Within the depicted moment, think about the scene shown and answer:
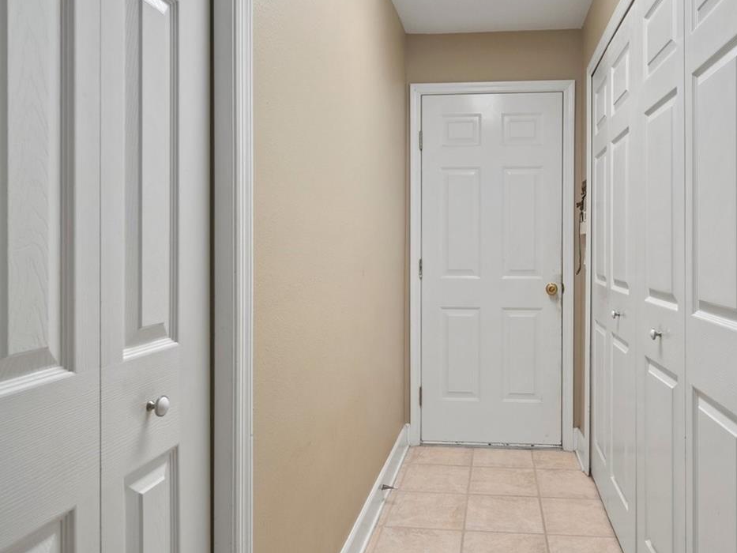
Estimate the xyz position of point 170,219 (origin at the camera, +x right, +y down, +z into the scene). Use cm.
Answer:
(-35, -11, 114)

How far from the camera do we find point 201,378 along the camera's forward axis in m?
1.25

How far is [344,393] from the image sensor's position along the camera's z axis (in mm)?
2168

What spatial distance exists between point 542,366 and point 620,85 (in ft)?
5.78

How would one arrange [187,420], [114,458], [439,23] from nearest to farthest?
1. [114,458]
2. [187,420]
3. [439,23]

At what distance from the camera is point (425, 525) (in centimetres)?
252

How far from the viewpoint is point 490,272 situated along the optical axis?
3427mm

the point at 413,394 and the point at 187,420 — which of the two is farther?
the point at 413,394

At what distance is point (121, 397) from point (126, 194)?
12.8 inches

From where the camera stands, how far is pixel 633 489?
201 cm

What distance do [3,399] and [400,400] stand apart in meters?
2.82

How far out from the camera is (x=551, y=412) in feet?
11.1

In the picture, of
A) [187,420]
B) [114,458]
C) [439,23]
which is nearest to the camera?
[114,458]

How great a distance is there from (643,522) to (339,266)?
1.36 metres

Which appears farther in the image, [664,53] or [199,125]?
[664,53]

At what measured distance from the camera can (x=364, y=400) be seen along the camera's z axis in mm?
2508

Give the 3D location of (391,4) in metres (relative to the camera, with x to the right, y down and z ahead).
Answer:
(0.14, -1.45, 3.07)

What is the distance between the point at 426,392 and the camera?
140 inches

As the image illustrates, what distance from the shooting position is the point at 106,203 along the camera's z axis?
0.95 metres

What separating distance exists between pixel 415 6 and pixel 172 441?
271 cm

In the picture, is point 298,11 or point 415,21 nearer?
point 298,11

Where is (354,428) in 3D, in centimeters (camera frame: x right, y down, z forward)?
(-4, 59, 232)

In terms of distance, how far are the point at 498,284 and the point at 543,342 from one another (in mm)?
443
